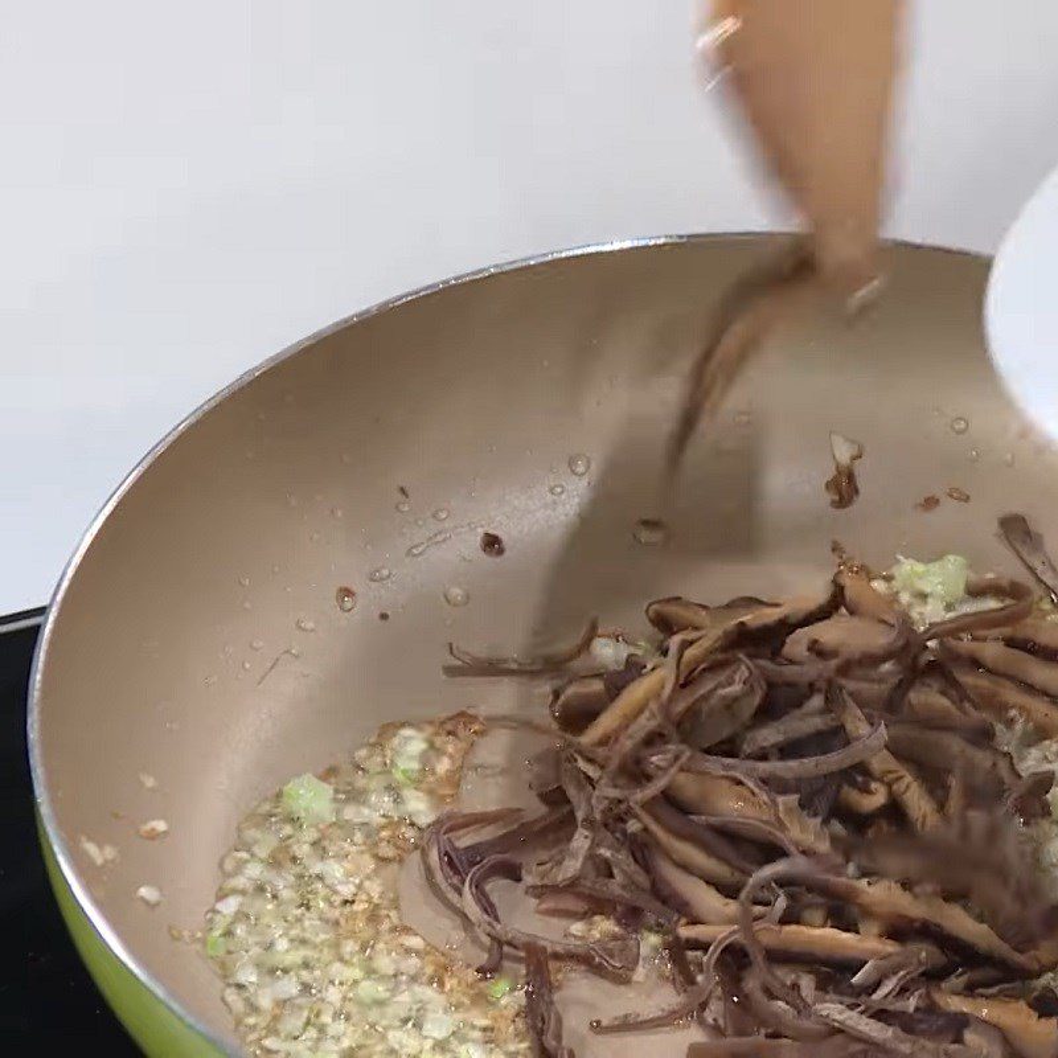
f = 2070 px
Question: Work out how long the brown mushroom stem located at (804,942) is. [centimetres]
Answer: The length of the brown mushroom stem located at (804,942) is about 4 centimetres.

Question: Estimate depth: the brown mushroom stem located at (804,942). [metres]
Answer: From the lens, the brown mushroom stem located at (804,942) is about 0.41 metres away.

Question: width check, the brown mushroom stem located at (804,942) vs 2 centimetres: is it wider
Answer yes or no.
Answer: No.

